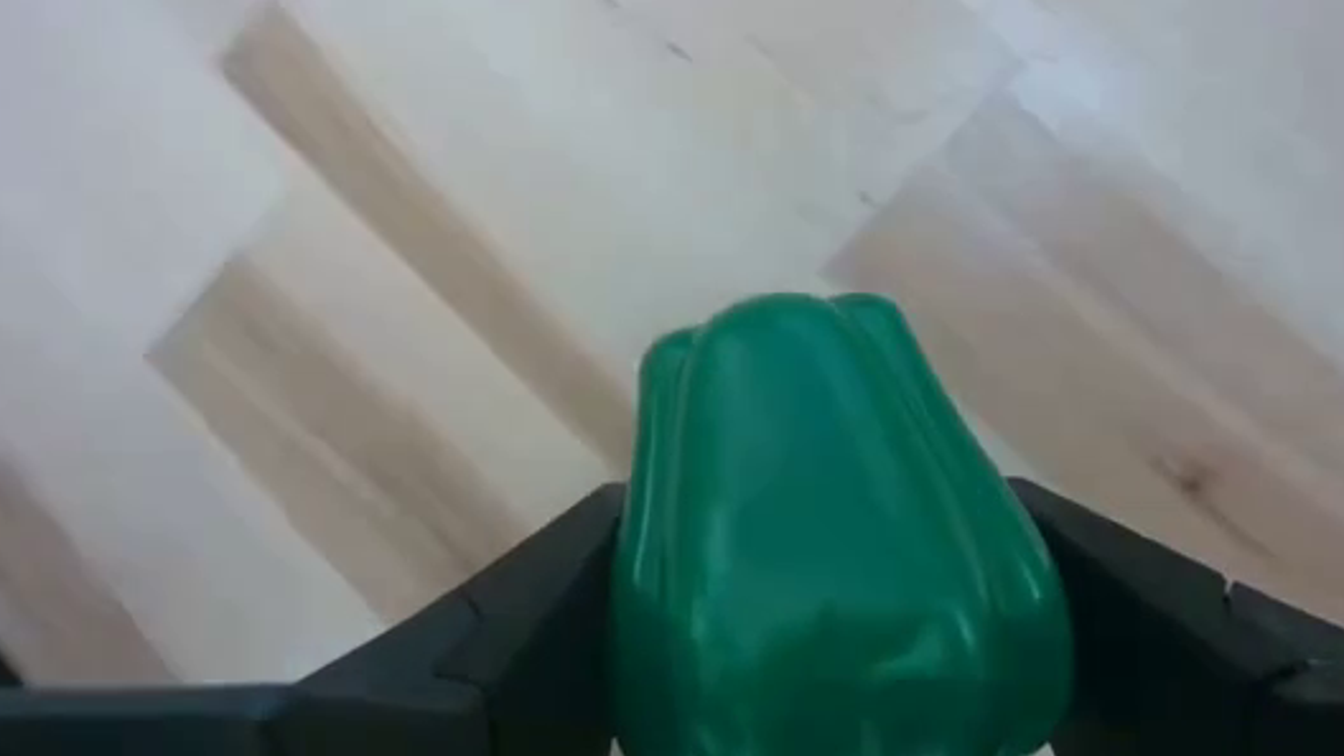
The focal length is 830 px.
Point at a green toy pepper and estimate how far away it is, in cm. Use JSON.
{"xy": [843, 642], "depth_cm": 6.7}
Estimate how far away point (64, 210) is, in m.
0.137
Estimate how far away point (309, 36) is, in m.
0.132
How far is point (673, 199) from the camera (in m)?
0.123
